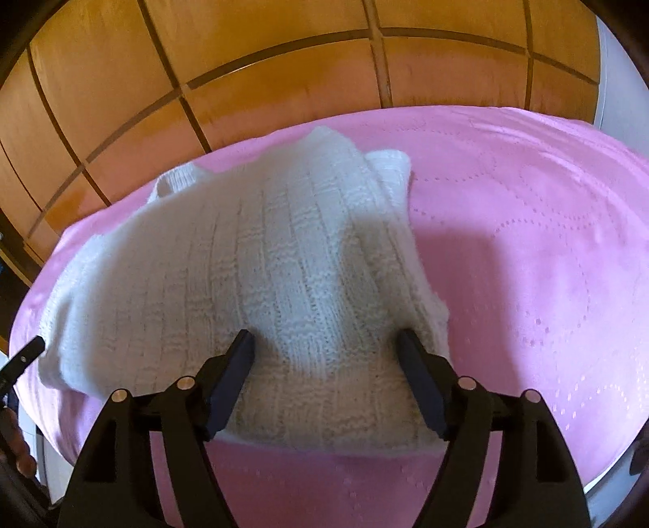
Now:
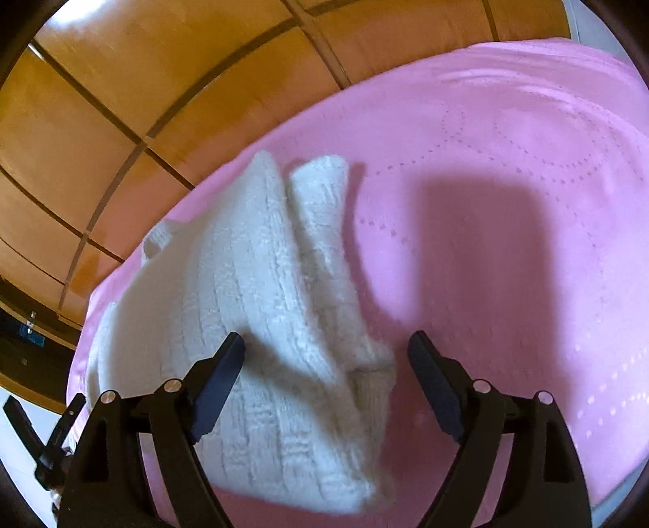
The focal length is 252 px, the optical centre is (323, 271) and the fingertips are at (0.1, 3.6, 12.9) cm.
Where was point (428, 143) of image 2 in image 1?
[468, 171]
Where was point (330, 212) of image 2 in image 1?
[402, 195]
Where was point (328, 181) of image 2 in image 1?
[400, 170]
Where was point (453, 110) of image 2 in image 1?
[486, 153]
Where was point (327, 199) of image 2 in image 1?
[400, 183]
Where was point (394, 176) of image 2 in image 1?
[441, 186]
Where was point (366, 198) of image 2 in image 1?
[418, 195]
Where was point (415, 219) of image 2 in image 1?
[459, 219]
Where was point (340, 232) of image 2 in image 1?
[406, 213]
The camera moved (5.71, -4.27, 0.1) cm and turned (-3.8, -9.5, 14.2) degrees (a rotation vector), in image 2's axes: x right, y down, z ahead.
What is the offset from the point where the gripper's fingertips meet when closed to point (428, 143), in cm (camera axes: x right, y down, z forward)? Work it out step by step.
Match in image 1: (468, 171)
Lens distortion: too large to triangulate
Depth ≈ 16.7 cm
Right of the camera ≈ 8.3 cm
Down from the camera ≈ -10.1 cm
From the fingertips = (right, down, depth) - fingertips = (8.3, -10.1, 16.7) - (0.1, 3.6, 12.9) = (8.2, -13.7, 3.8) cm
Is that point where the fingertips would close? no
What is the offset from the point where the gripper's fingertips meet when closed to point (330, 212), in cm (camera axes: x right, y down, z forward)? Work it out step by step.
Match in image 1: (402, 195)
Lens distortion: small
With the camera's turn undone = (402, 195) rotated by (3.8, 9.5, -14.2) degrees = (427, 147)
Shift in x = 427 - 330 = 97 px
Pixels from centre = 427 - 323 = 104 px
Depth = (focal length · move right - pixels from centre · move ahead) / shift = (252 · 5.71 - 104 · 0.1) / 97 = (1438.92 - 10.4) / 97 = 1428.52 / 97 = 14.7 cm
Right of the camera = (x - centre x) · depth / focal length = (330 - 323) · 14.7 / 252 = 0.4 cm
Down from the camera = (y - centre y) · depth / focal length = (212 - 271) · 14.7 / 252 = -3.4 cm
From the fingertips = (right, down, depth) - fingertips = (0.4, -3.4, 14.7) - (0.1, 3.6, 12.9) = (0.3, -7.0, 1.8) cm
Is that point where the fingertips would close? no
